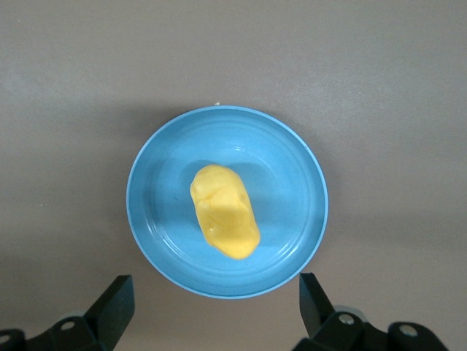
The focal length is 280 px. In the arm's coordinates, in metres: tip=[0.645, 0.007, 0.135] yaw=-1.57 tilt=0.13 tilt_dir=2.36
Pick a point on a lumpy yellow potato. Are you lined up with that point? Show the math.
Lumpy yellow potato: pixel (220, 195)
Spot straight below the gripper: (230, 226)
Offset right in the image ≈ -0.009 m
Offset up in the image ≈ 0.027 m
Image right, in the arm's axes = (cos(yaw), sin(yaw)) = (cos(-1.57), sin(-1.57)) = (0.001, -1.000)
Image up, in the arm's axes = (-sin(yaw), cos(yaw)) = (1.000, 0.001)
Move = offset right × image right + offset up × image up = -0.009 × (0.001, -1.000) + 0.027 × (1.000, 0.001) = (0.027, 0.009) m
Goal = tip + move = (0.645, 0.007) + (0.027, 0.009) = (0.672, 0.016) m
Distance to move = √(0.027² + 0.009²) = 0.028 m
Lined up (within 0.02 m)? 0.028 ≥ 0.02, so no
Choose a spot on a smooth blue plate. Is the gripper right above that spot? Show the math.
Smooth blue plate: pixel (242, 139)
Spot straight below the gripper: (230, 226)
Offset right in the image ≈ 0.008 m
Offset up in the image ≈ 0.071 m
Image right, in the arm's axes = (cos(yaw), sin(yaw)) = (cos(-1.57), sin(-1.57)) = (0.001, -1.000)
Image up, in the arm's axes = (-sin(yaw), cos(yaw)) = (1.000, 0.001)
Move = offset right × image right + offset up × image up = 0.008 × (0.001, -1.000) + 0.071 × (1.000, 0.001) = (0.071, -0.008) m
Goal = tip + move = (0.645, 0.007) + (0.071, -0.008) = (0.716, -0.001) m
Distance to move = √(0.071² + (-0.008)²) = 0.071 m
Lined up (within 0.02 m)? 0.071 ≥ 0.02, so no
